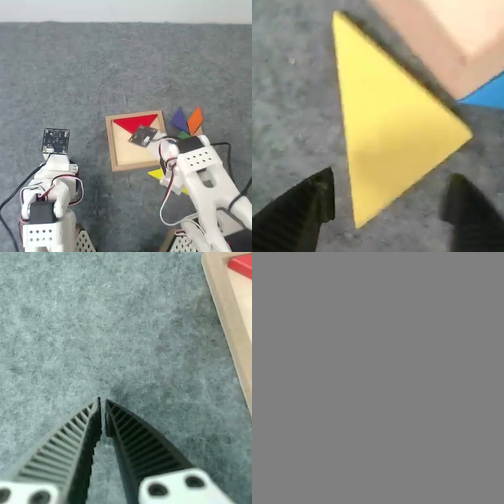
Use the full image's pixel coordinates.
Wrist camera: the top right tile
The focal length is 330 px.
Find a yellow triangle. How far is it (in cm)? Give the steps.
Pixel: (388, 123)
Edges: (343, 120), (455, 107)
Span in pixels = √((455 − 343)² + (120 − 107)²) = 113 px
Real span ≈ 4.5 cm
Depth = focal length × real span / span in pixels = 330 × 4.5 / 113 = 13.1 cm
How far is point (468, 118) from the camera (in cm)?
13.4
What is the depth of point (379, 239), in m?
0.167
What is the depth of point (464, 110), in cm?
13.3
